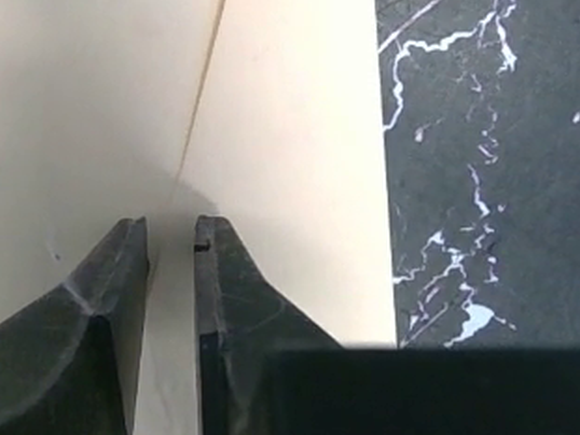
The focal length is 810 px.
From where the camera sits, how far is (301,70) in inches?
5.72

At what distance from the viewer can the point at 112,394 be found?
102 mm

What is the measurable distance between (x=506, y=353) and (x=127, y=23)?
0.115 metres

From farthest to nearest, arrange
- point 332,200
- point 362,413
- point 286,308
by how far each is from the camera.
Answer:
point 332,200, point 286,308, point 362,413

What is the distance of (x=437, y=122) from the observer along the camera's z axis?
15.3 cm

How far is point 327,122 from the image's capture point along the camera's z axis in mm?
150

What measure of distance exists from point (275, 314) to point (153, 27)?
65mm

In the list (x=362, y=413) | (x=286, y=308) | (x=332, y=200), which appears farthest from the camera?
(x=332, y=200)

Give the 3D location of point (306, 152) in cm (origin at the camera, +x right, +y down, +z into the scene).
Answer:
(0.3, -1.2, 15.1)

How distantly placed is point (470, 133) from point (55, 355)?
97mm

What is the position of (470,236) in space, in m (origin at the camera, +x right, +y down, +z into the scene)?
(0.034, 0.003, 0.162)

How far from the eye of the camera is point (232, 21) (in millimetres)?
140

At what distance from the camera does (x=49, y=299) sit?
0.101 meters

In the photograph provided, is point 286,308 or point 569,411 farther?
point 286,308

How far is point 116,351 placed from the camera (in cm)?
10.4

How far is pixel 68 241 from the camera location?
0.152 meters

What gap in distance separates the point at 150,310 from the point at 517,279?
0.238ft

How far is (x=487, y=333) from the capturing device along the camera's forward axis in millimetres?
170

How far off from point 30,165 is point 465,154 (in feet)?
0.267

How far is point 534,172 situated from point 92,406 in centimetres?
10.4

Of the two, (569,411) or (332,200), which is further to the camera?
(332,200)

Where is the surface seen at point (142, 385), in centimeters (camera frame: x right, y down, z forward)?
(-3.0, 3.3, 16.3)

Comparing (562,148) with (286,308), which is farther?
(562,148)
